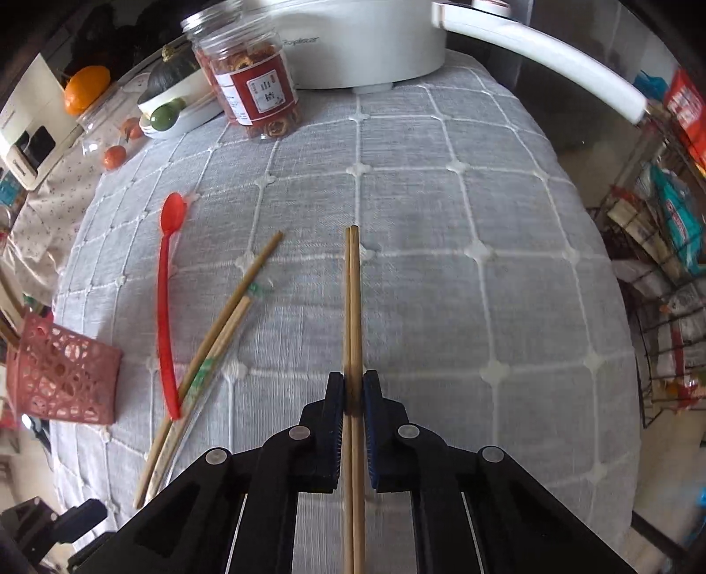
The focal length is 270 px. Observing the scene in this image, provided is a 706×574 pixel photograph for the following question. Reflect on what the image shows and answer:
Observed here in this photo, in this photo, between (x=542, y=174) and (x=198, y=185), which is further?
(x=198, y=185)

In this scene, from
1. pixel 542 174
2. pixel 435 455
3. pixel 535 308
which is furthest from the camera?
pixel 542 174

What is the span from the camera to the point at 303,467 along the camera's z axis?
0.064 metres

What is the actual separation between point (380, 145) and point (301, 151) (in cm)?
6.3

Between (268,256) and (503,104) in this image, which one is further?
(503,104)

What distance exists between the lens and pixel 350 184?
0.177 m

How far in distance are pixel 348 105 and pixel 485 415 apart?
0.872ft

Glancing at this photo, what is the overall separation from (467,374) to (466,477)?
0.229 ft

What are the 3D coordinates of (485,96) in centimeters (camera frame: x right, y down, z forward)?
(13.6, -20.4, 20.9)

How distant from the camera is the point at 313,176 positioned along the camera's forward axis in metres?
0.185

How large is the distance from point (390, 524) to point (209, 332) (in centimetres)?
14.9

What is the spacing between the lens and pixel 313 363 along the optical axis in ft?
0.446

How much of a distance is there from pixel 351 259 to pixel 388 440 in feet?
0.299

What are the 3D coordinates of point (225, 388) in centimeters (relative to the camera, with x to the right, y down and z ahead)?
(-7.3, 5.7, 13.5)

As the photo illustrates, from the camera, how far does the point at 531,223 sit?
14.8 cm

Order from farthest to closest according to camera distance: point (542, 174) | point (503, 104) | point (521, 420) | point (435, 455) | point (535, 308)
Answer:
1. point (503, 104)
2. point (542, 174)
3. point (535, 308)
4. point (521, 420)
5. point (435, 455)

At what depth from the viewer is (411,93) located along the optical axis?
21.6 cm

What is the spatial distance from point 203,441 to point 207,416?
16mm

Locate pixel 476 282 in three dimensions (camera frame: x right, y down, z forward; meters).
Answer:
(0.068, -0.004, 0.140)

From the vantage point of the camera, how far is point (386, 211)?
165 mm

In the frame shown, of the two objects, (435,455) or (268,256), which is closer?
(435,455)

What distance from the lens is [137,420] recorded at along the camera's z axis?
13.2 centimetres

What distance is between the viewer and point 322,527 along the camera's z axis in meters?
0.099
